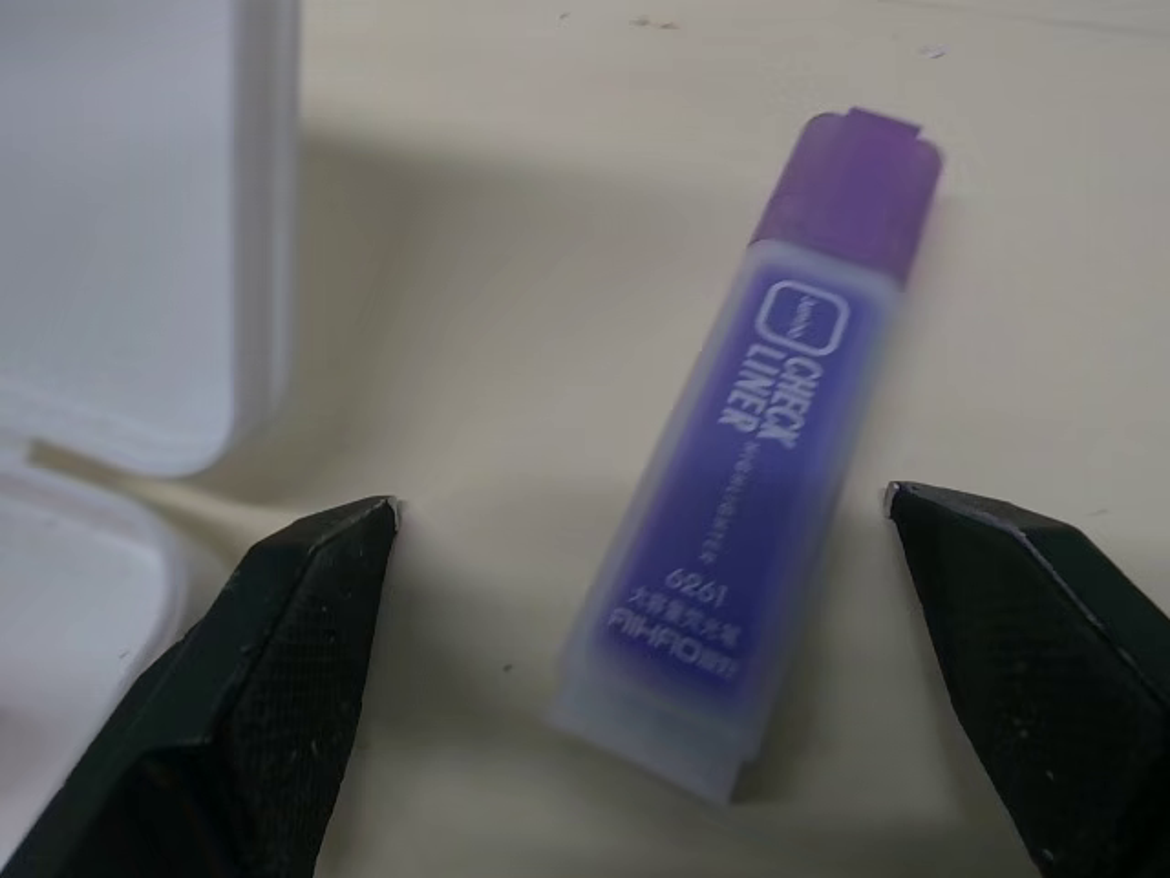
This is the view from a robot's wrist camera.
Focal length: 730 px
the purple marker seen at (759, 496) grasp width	0.024 metres
